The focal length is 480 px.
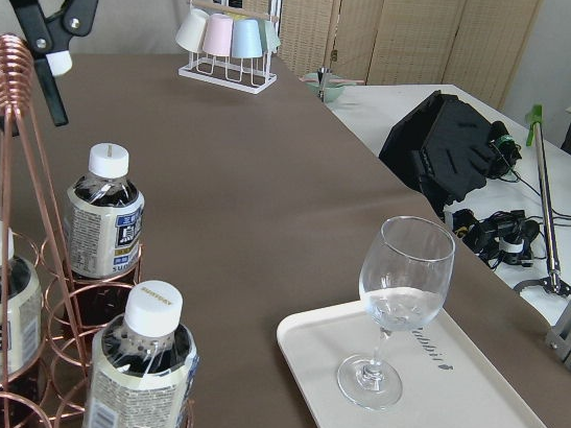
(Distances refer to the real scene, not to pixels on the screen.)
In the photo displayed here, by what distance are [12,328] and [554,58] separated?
2657 mm

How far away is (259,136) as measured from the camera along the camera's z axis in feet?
3.273

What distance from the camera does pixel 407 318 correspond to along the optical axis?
0.424 metres

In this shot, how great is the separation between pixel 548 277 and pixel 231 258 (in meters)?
0.560

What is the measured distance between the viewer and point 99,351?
0.965 ft

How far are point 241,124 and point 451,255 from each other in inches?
28.20

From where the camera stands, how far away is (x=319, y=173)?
2.934ft

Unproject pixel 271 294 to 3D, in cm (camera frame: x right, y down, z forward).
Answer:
(-1.8, 10.4, 61.9)

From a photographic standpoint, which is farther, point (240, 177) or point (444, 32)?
point (444, 32)

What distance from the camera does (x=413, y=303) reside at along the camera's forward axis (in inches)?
16.38

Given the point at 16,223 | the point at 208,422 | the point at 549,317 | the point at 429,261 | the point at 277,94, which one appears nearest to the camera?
the point at 429,261

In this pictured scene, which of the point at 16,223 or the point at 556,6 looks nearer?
the point at 16,223

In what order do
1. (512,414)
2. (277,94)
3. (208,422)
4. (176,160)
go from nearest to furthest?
(208,422), (512,414), (176,160), (277,94)

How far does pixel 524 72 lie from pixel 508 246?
6.729ft

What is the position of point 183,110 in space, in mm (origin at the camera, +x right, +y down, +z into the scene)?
(-228, -231, 1068)

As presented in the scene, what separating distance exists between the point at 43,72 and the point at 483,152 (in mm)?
924

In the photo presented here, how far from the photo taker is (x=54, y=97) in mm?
248

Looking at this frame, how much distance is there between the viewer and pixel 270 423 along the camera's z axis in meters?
0.472

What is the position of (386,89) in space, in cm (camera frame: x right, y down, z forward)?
(34.1, -42.1, 163.6)

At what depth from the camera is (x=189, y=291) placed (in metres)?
0.606

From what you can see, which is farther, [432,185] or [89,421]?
[432,185]

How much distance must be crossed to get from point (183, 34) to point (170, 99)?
18.5cm

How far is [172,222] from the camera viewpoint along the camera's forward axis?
72.2 centimetres
